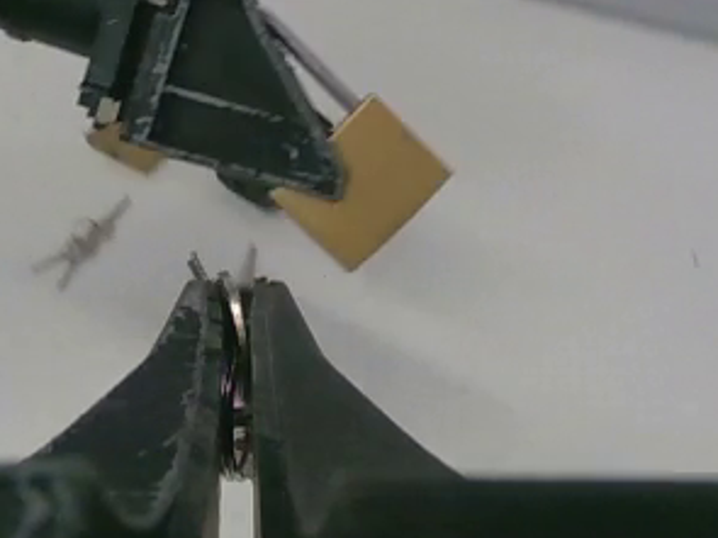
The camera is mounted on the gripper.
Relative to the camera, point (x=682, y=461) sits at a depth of 0.522 m.
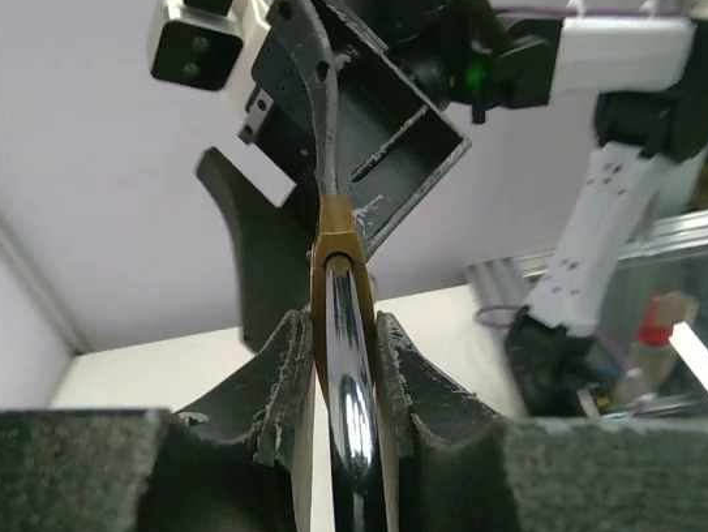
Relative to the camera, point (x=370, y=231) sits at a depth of 0.181 m.
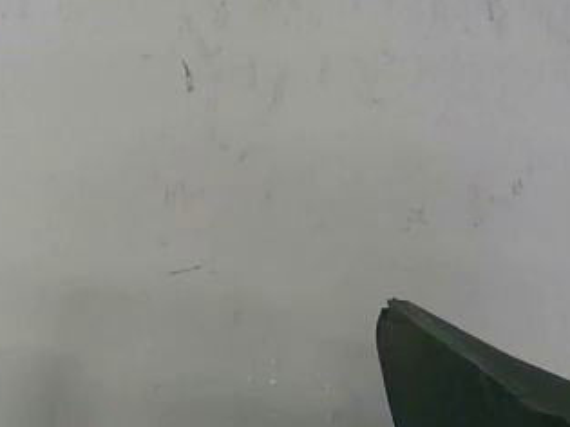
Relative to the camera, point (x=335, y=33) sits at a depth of 0.240 m.
